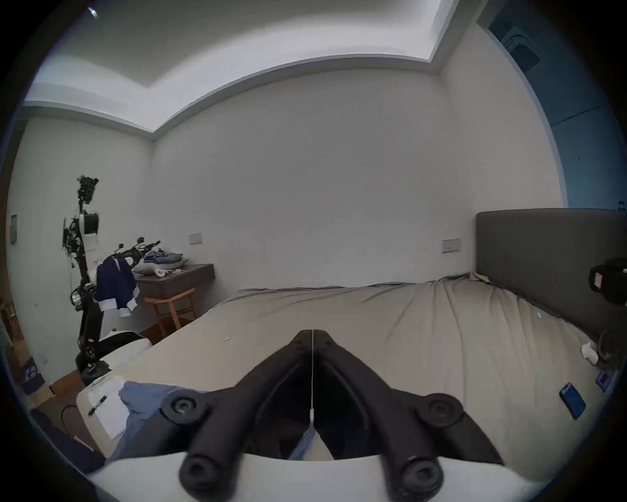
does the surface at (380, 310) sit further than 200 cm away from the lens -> no
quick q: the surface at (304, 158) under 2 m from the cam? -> yes
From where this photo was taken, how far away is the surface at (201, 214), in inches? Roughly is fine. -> 59 in
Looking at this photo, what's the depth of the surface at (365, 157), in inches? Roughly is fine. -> 47 in
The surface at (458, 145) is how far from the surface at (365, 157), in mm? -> 835 mm
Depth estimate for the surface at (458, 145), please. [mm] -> 1035 mm
